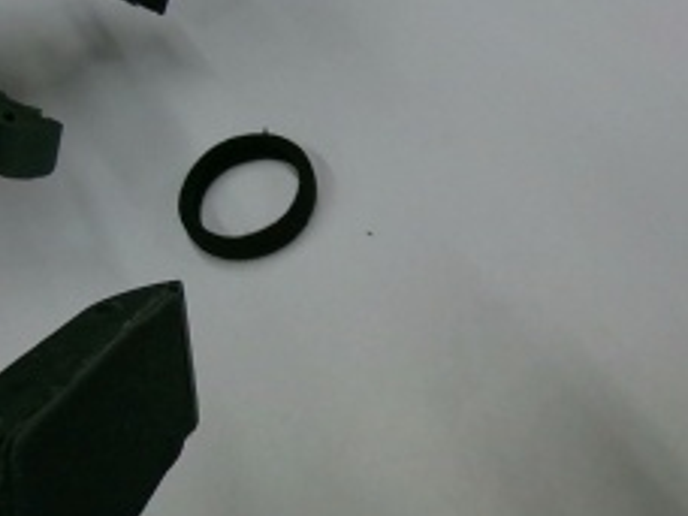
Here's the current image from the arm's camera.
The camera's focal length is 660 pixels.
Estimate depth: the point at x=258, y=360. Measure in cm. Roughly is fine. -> Maybe 18 cm.
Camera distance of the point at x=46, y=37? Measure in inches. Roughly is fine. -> It's about 12 in away.
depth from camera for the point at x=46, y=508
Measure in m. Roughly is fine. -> It's roughly 0.07 m from the lens.
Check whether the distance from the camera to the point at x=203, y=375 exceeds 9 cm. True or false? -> true
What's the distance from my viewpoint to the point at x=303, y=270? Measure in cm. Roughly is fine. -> Around 19 cm.
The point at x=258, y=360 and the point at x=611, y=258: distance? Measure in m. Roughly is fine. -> It comes to 0.10 m.
